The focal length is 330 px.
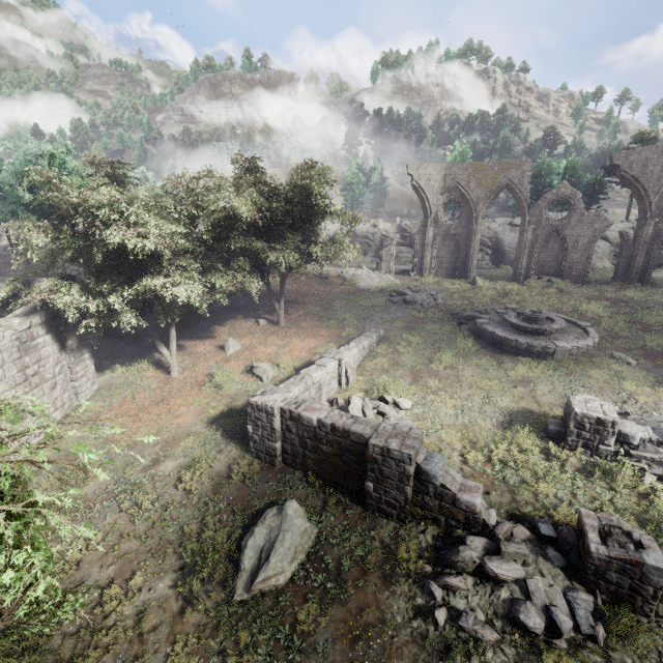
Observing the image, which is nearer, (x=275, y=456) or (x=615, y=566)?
(x=615, y=566)

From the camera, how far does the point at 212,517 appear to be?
33.5ft

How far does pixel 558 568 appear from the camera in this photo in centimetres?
795

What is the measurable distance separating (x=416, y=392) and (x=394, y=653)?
363 inches

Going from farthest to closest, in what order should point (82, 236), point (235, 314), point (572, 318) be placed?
point (235, 314)
point (572, 318)
point (82, 236)

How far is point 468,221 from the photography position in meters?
29.3

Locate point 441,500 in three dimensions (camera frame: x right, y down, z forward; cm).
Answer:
(307, 471, 923)

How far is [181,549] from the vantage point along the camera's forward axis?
350 inches

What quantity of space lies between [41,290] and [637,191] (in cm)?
3733

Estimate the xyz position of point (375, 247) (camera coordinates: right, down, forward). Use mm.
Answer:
(6325, -12129, 47625)

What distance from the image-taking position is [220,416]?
14266mm

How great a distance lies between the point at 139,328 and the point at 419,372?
16.7 m

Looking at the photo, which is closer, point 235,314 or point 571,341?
point 571,341

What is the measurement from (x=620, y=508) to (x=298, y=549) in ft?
30.4

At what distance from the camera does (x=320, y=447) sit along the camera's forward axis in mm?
10852

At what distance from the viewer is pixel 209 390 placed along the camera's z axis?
16.0 metres

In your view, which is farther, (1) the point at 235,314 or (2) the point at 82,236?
(1) the point at 235,314

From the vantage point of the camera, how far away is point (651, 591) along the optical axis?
277 inches

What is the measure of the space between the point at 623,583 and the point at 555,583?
132cm

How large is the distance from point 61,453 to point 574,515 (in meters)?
17.8

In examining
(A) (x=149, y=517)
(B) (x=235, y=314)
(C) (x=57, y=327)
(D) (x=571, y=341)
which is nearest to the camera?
(A) (x=149, y=517)

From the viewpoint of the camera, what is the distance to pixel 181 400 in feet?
51.0

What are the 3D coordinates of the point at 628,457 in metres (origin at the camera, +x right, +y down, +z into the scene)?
(9.82, 4.16, 10.97)
